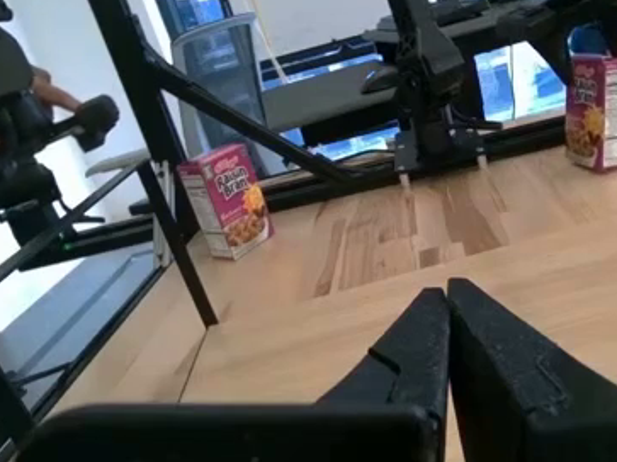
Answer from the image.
Prompt: distance camera pixel (x=332, y=272)
[centimeters]
Response: 57

Prompt: Give me the direct distance from pixel (x=67, y=371) to pixel (x=565, y=19). [centimeters]
Response: 58

Prompt: dist pixel (x=318, y=197) to pixel (x=160, y=338)? [centimeters]
Response: 32

